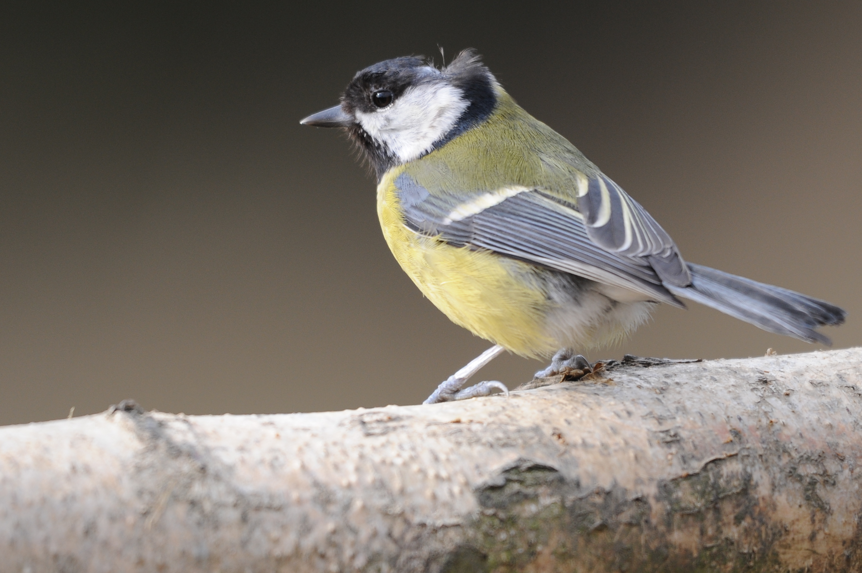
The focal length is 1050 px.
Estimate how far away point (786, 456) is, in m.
0.185
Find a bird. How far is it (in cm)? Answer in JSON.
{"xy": [524, 222], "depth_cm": 22.5}
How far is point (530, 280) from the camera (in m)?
0.220
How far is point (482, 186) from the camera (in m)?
0.238
